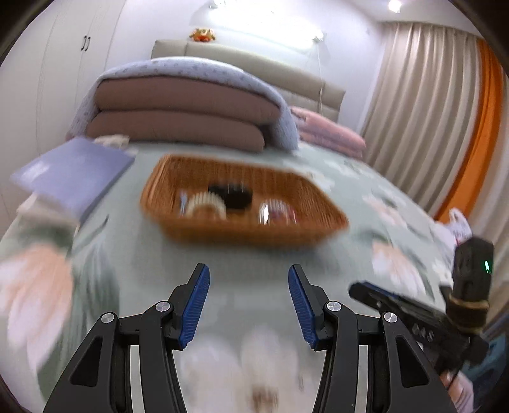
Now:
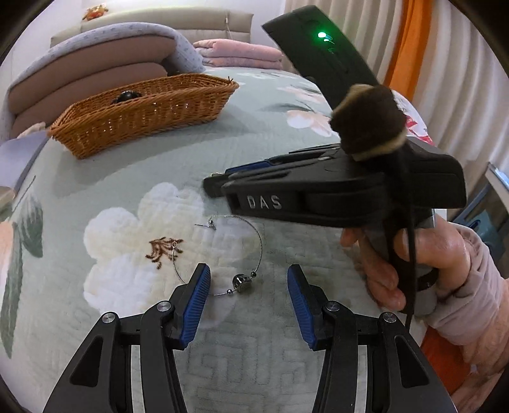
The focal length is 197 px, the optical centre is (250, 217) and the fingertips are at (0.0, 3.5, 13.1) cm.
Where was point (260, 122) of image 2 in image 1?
[351, 261]
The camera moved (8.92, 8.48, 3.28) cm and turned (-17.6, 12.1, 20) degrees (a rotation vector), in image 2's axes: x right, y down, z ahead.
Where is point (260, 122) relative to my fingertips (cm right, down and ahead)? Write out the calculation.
Match in image 1: (351, 261)
Lens distortion: too large to triangulate
Depth ≈ 30.2 cm
Right of the camera ≈ 1.6 cm
Down from the camera ≈ -16.0 cm
Offset = (right, down, depth) - fingertips = (1.6, -16.0, 30.2) - (0.0, 3.5, 13.1) = (1.6, -19.5, 17.1) cm
If I closed now, would that point be between the fingertips? no
